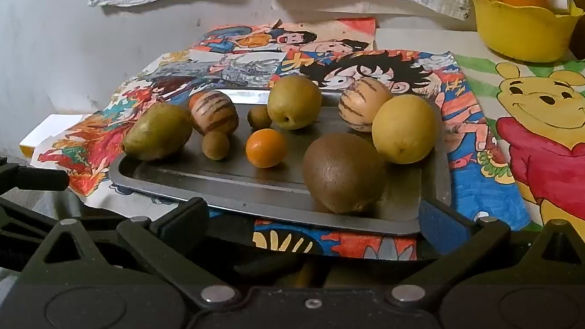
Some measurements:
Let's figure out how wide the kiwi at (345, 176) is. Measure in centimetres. 5.6 cm.
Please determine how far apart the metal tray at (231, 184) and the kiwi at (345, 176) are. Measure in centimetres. 11.6 cm.
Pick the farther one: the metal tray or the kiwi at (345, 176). The metal tray.
